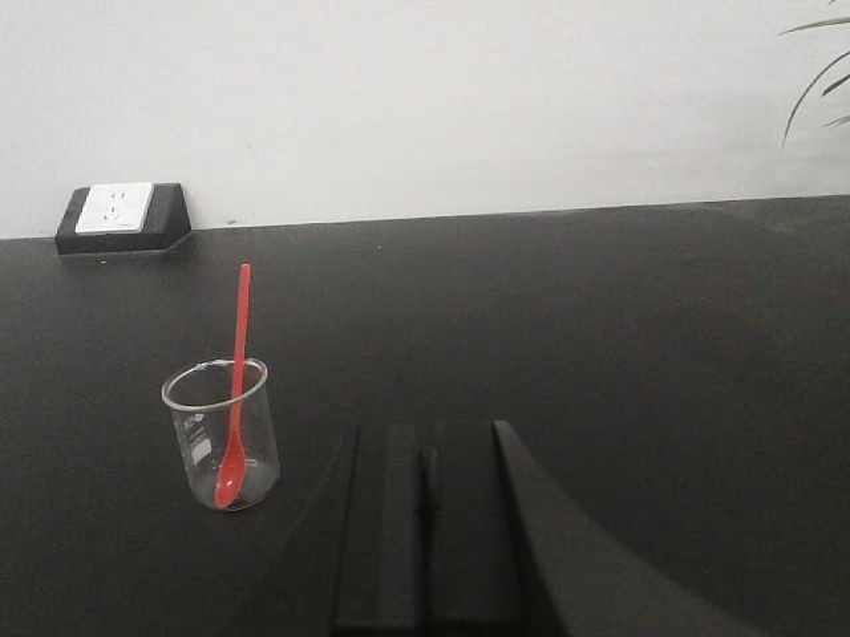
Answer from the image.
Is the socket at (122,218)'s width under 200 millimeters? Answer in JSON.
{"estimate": true}
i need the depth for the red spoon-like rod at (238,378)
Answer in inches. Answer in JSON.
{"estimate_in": 15.4}
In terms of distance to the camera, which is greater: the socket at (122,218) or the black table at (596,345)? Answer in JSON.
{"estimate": "socket"}
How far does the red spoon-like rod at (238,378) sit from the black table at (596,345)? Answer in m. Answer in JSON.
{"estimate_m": 0.289}
